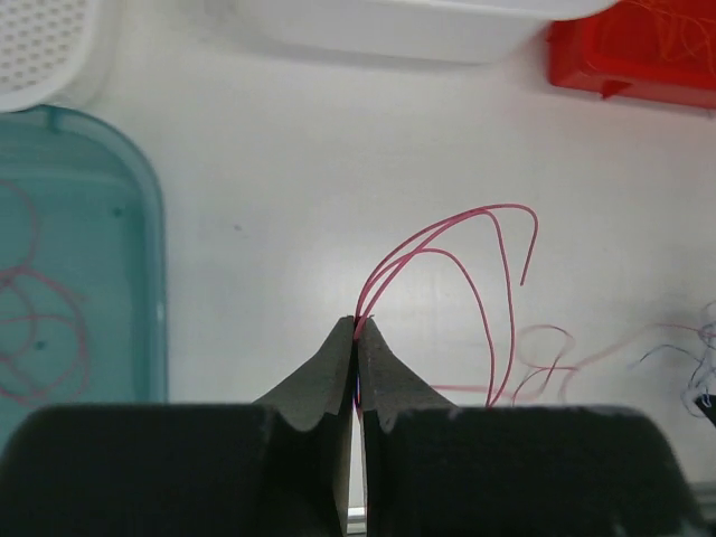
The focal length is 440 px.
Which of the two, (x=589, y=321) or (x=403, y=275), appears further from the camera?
(x=589, y=321)

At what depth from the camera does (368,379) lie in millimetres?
91

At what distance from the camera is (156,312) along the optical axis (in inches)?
12.67

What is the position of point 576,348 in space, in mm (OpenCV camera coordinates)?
(230, 78, 464)

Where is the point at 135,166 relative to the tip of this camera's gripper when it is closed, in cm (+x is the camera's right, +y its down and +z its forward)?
(-16.5, -9.8, 17.3)

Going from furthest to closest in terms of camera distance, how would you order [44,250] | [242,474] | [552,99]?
[552,99] > [44,250] > [242,474]

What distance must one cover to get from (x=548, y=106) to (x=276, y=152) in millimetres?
288

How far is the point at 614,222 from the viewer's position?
1.543ft

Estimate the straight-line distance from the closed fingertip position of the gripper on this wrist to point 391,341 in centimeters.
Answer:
29.0

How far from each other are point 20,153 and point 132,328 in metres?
0.176

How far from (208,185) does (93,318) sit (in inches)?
6.23

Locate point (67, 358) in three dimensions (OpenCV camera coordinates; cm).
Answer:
(-26.2, 7.4, 38.8)

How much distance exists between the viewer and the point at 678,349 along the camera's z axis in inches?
19.01

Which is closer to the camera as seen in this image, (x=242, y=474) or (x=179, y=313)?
(x=242, y=474)

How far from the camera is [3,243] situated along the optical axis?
0.380 meters

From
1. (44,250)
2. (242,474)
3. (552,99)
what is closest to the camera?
(242,474)

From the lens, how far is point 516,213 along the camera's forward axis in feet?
1.486

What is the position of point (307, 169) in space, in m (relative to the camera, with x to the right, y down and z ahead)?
(-0.051, -0.101, 0.421)

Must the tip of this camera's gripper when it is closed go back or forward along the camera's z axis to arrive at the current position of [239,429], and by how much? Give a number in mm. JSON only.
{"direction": "back", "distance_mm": 117}

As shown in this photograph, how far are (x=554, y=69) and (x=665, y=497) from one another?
0.505 meters

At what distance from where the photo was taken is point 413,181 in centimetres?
43.7

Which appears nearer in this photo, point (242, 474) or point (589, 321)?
point (242, 474)

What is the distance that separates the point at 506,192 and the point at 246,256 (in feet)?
0.882

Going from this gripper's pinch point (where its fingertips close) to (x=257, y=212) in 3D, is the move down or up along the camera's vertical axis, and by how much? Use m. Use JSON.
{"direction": "up", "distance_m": 0.077}

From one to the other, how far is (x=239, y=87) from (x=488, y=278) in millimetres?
305

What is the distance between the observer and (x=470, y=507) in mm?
29

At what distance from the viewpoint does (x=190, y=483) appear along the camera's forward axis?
0.030 metres
